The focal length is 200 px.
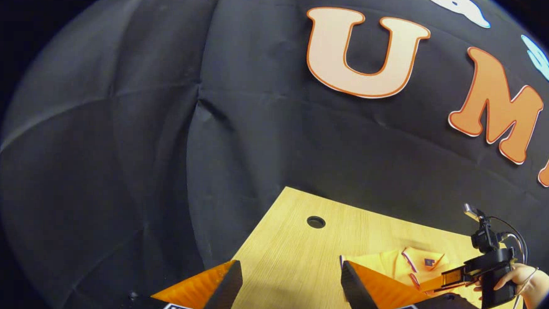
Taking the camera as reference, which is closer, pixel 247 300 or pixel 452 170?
pixel 247 300

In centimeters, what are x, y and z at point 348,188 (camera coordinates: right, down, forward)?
(24.1, 12.3, 60.6)

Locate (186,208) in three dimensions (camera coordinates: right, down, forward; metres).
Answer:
(-0.310, 0.201, 0.616)

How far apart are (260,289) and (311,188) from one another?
0.423 meters

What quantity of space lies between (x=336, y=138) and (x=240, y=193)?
37.4cm

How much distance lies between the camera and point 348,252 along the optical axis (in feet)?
1.409

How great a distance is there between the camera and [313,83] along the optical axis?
547 millimetres

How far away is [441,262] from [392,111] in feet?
1.741

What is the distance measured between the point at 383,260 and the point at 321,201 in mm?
310

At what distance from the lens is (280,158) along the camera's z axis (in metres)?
0.649

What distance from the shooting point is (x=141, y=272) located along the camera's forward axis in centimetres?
40.0

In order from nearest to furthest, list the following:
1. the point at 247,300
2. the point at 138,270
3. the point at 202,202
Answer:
the point at 247,300, the point at 138,270, the point at 202,202

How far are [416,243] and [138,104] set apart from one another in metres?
0.901

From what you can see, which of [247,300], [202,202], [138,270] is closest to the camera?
[247,300]

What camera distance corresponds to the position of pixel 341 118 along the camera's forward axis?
545mm

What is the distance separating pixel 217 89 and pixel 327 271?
0.637m

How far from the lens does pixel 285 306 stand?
275 millimetres

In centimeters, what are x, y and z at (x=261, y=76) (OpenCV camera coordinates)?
(-4.4, -27.1, 56.7)

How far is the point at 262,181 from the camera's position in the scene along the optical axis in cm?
66.0

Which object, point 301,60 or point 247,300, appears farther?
point 301,60

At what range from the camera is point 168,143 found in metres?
0.514

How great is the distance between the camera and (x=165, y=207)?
1.720 ft
